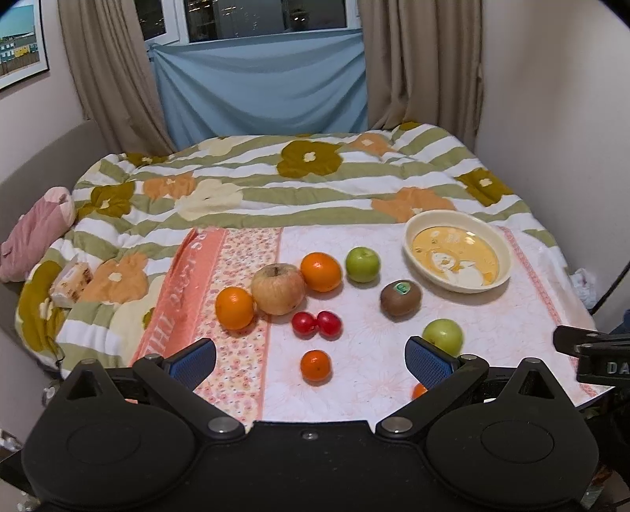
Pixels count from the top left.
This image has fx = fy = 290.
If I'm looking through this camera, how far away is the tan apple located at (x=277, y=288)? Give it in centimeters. Roughly 37.1 centimeters
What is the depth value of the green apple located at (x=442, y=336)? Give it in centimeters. Roughly 31.5 centimeters
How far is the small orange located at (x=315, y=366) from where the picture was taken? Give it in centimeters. Roughly 32.0 centimeters
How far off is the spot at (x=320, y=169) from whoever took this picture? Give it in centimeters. Roughly 102.6 centimeters
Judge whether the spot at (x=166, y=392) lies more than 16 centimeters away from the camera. No
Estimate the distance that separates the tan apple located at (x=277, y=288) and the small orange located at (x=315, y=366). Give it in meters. Roughly 0.110 meters
